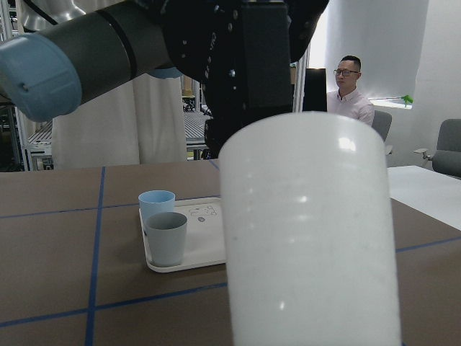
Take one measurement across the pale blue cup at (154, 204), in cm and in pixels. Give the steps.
True span ≈ 7.2 cm
Edges: (140, 208), (174, 201)
Span in the image = √((174 − 140)² + (208 − 201)²) = 35 px
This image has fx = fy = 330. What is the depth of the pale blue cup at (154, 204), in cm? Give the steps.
Depth = focal length × true span / span in the image = 330 × 7.2 / 35 = 67.9 cm
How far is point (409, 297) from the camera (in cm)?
54.2
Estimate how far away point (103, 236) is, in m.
0.72
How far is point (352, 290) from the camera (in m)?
0.14
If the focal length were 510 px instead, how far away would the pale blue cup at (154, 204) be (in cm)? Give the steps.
Depth = focal length × true span / span in the image = 510 × 7.2 / 35 = 104.9 cm
